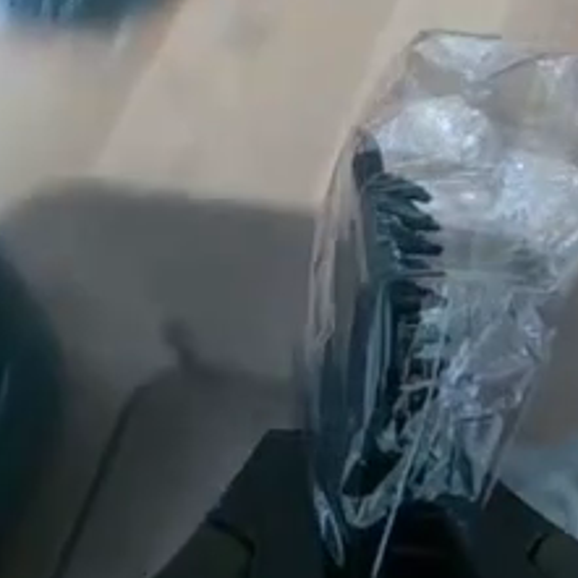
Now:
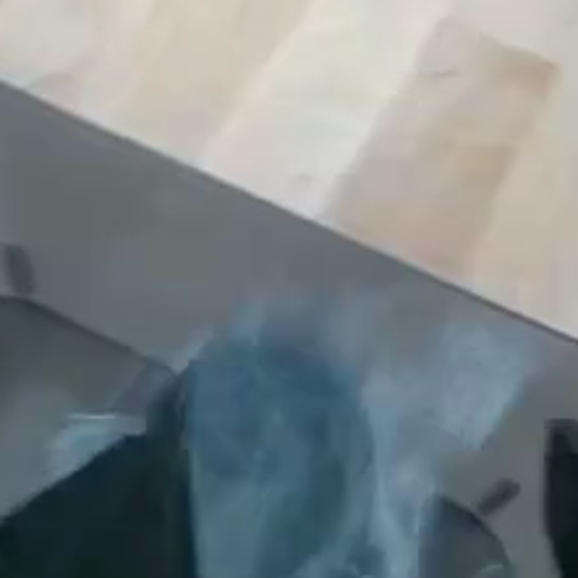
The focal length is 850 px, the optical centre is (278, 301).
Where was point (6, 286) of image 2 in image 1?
[173, 359]
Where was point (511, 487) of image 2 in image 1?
out of view
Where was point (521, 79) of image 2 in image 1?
out of view
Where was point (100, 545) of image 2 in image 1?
on the gripper
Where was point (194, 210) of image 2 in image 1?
[292, 243]
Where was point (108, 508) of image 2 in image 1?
on the gripper
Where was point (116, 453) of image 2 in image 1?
on the gripper
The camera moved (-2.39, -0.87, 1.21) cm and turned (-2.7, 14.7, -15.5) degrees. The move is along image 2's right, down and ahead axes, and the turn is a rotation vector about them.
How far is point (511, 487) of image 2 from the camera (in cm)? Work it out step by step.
In image 1: out of view, so can't triangulate
Depth ≈ 21.2 cm
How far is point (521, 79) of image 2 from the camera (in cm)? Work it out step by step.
In image 1: out of view, so can't triangulate
Depth ≈ 31.1 cm
